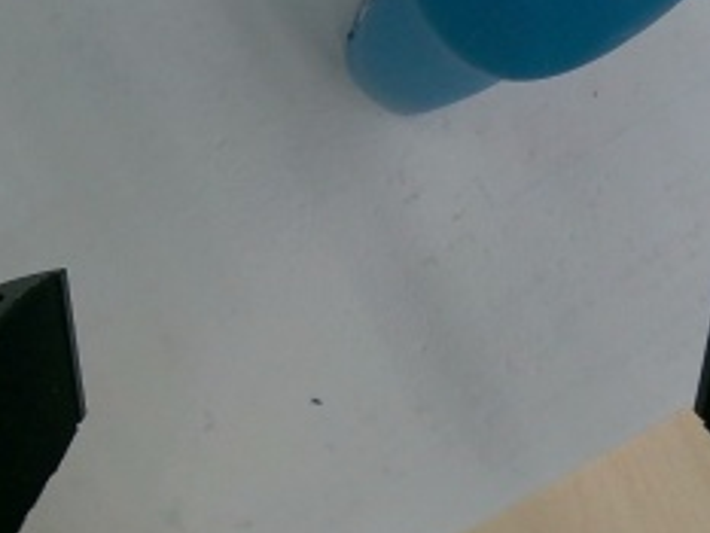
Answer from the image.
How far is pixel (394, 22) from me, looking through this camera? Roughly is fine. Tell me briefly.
From the lens, pixel (394, 22) is about 16 centimeters away.
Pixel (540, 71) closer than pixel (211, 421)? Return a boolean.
True
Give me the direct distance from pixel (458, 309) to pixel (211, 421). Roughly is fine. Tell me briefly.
The 3D distance between pixel (458, 309) and pixel (211, 421) comes to 12 centimeters.
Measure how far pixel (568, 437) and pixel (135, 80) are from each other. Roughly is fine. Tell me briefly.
Pixel (568, 437) and pixel (135, 80) sit about 24 centimeters from each other.
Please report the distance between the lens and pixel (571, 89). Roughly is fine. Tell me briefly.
Measured from the camera, pixel (571, 89) is 27 centimeters away.
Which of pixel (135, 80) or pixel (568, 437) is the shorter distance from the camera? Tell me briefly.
Comparing pixel (135, 80) and pixel (568, 437), the smaller distance from the camera belongs to pixel (135, 80).
